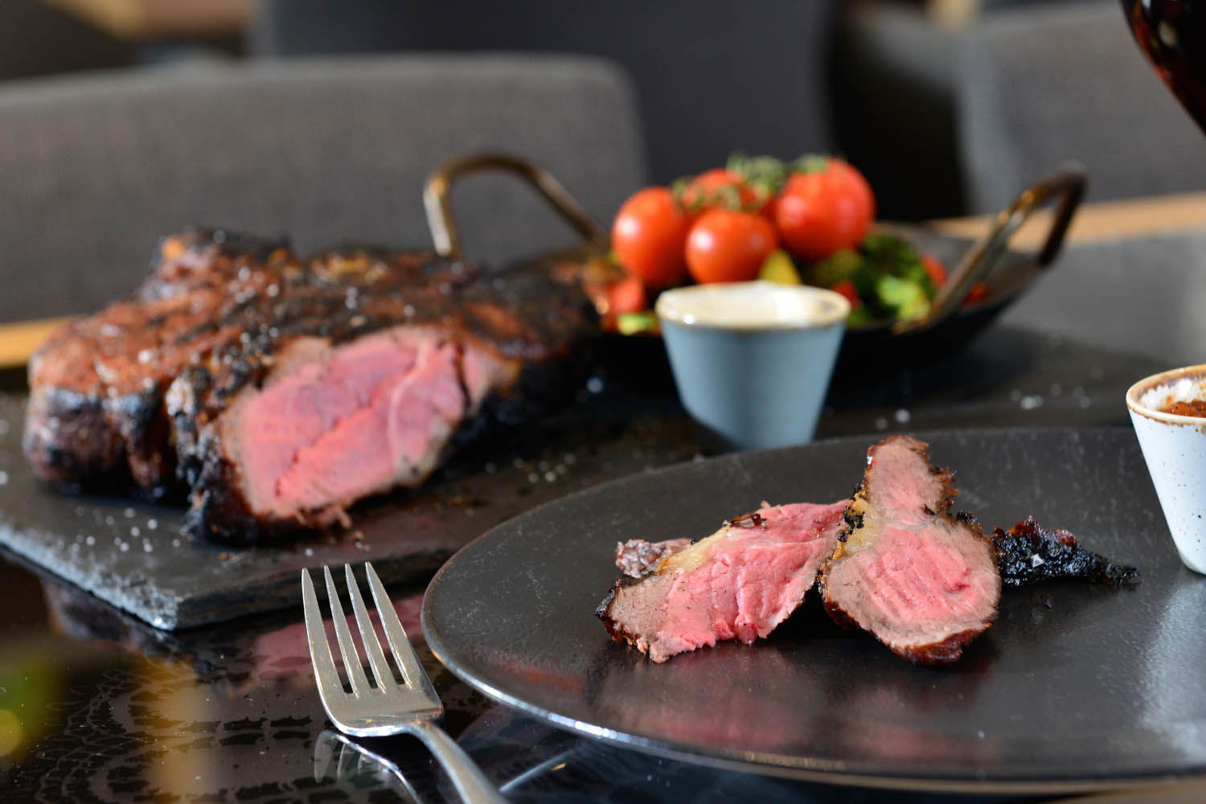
1. How wide does the blue-gray ceramic cup @ (754, 357) measure?
[1] 212 millimetres
[2] 34 millimetres
[3] 115 millimetres
[4] 62 millimetres
[4] 62 millimetres
2. Estimate the cherry tomato @ (824, 210)'s real width, not how big it looks in the image.
[1] 71 millimetres
[2] 36 millimetres
[3] 50 millimetres
[2] 36 millimetres
3. Measure how far the bowl handle @ (1001, 238) and the grilled steak @ (291, 380) are from each other.
[1] 262 millimetres
[2] 654 millimetres
[3] 414 millimetres
[1] 262 millimetres
